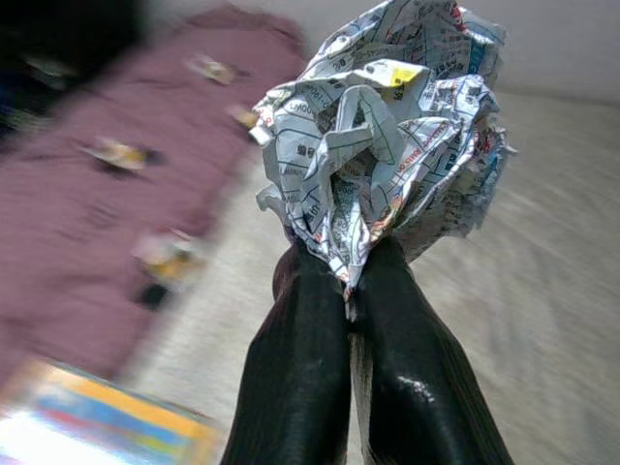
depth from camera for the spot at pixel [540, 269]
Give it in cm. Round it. The spot at pixel [540, 269] sits about 64 cm away.
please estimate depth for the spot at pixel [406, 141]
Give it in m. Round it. 0.09 m, roughly.
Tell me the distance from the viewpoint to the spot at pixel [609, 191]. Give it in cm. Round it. Somewhere near 85 cm.
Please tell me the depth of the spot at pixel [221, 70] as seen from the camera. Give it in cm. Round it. Close to 110 cm.
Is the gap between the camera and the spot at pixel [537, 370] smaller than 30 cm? No
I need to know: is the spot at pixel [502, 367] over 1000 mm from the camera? No
